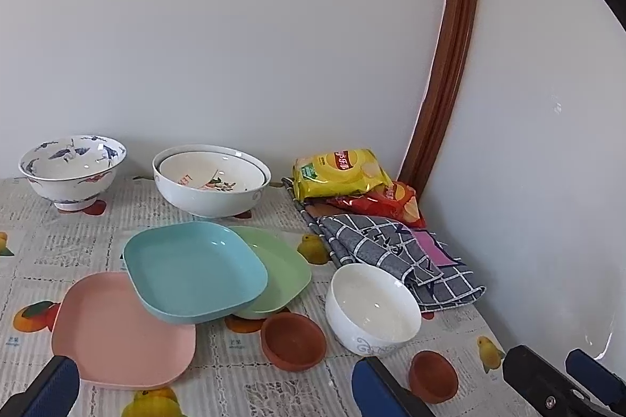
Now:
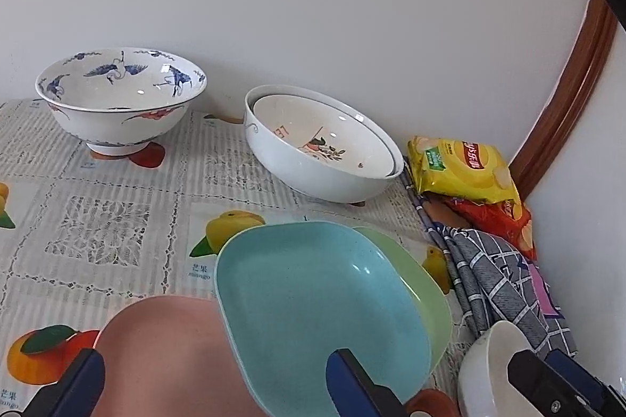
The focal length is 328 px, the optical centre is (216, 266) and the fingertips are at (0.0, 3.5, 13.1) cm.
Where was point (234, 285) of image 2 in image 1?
[137, 261]
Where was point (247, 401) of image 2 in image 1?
[151, 319]
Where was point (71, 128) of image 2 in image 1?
[43, 193]
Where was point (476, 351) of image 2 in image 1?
[330, 288]
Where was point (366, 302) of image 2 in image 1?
[222, 260]
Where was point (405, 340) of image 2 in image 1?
[250, 277]
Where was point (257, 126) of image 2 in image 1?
[159, 177]
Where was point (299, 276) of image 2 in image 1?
[178, 253]
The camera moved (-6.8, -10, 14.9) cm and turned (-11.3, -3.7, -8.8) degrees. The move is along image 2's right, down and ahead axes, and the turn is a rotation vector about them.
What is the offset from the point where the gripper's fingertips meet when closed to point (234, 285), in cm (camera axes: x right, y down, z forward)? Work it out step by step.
In image 1: (137, 261)
Lens distortion: small
Corrected for the turn = (137, 261) rotated by (11.3, 3.7, 8.8) degrees = (164, 185)
Parallax in y = 185 − 285 = -100 px
Pixels from centre = 185 − 266 = -81 px
Depth = (focal length × move down − pixels from centre × move ahead) ÷ parallax = (328 × (-10) − (-81) × 14.9) ÷ (-100) = (-3280 − (-1206.9)) ÷ (-100) = -2073.1 ÷ (-100) = 20.7 cm
Right of the camera = (x − centre x) × depth ÷ focal length = (234 − 216) × 20.7 ÷ 328 = 1.1 cm
Down from the camera = (y − centre y) × depth ÷ focal length = (285 − 266) × 20.7 ÷ 328 = 1.2 cm
Offset = (right, down, depth) − fingertips = (1.1, 1.2, 20.7) − (0.0, 3.5, 13.1) = (1.1, -2.3, 7.6) cm
Between the fingers? no
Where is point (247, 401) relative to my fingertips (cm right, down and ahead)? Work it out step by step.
In image 1: (151, 319)
Lens distortion: small
Corrected for the turn = (151, 319) rotated by (11.3, 3.7, 8.8) degrees = (171, 245)
Parallax in y = 245 − 401 = -156 px
Pixels from centre = 245 − 266 = -21 px
Depth = (focal length × move down − pixels from centre × move ahead) ÷ parallax = (328 × (-10) − (-21) × 14.9) ÷ (-156) = (-3280 − (-312.9)) ÷ (-156) = -2967.1 ÷ (-156) = 19.0 cm
Right of the camera ≈ 1.9 cm
Down from the camera ≈ 8.3 cm
Offset = (right, down, depth) − fingertips = (1.9, 8.3, 19.0) − (0.0, 3.5, 13.1) = (1.9, 4.8, 5.9) cm
Between the fingers? no
